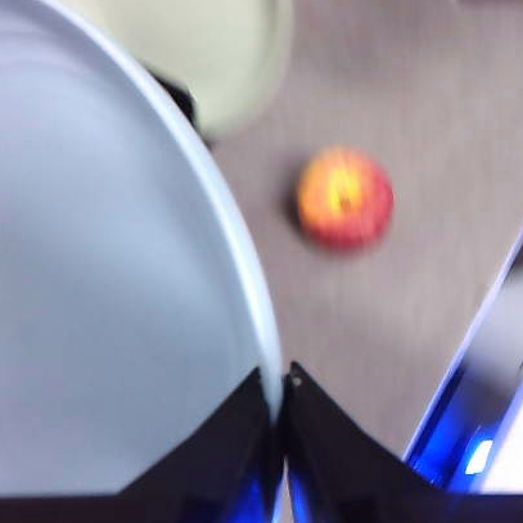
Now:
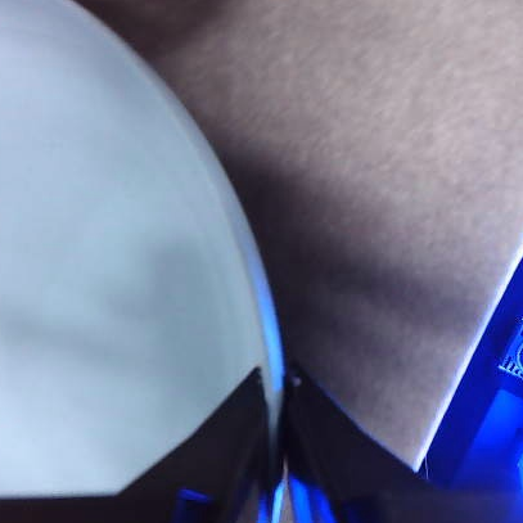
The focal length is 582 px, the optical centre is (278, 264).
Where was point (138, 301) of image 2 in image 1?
hidden
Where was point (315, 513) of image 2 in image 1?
on the gripper
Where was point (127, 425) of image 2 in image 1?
hidden
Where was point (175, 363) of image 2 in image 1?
hidden
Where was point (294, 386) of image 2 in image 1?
on the gripper
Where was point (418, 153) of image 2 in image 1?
[414, 340]
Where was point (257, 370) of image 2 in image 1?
on the gripper
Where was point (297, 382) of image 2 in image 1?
on the gripper
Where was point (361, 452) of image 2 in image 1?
on the gripper
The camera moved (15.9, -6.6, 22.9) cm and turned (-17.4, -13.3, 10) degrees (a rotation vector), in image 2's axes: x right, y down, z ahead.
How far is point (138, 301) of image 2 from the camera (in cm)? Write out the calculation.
Same point in image 1: hidden, so can't triangulate
Depth by eye ≈ 16.8 cm
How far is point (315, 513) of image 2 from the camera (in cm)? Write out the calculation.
Same point in image 1: it moves with the camera, so can't triangulate
Depth by eye ≈ 8.8 cm
